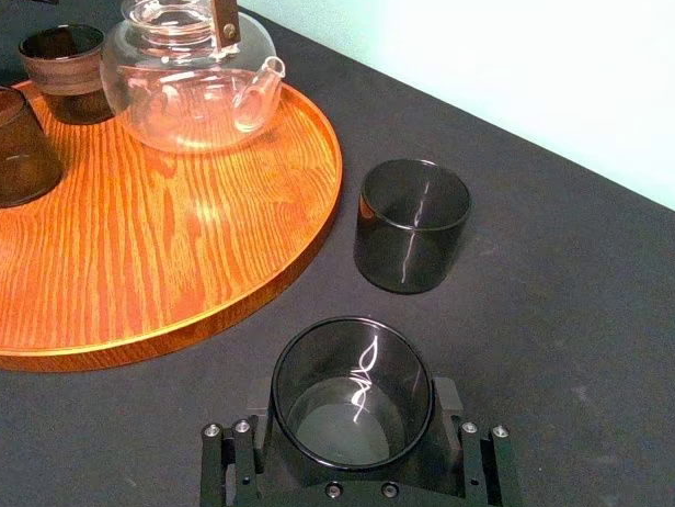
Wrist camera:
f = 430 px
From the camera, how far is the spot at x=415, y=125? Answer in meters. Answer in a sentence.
The distance between the lens and the spot at x=415, y=125 is 0.405 meters.
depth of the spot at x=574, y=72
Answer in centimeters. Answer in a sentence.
In camera coordinates, the spot at x=574, y=72 has a depth of 34.5 centimeters.
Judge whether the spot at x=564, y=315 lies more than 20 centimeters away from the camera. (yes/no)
yes
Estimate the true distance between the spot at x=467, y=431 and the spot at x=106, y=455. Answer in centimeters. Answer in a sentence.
The distance separating the spot at x=467, y=431 and the spot at x=106, y=455 is roughly 16.7 centimeters.
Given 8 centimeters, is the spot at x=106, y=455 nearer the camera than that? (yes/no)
no
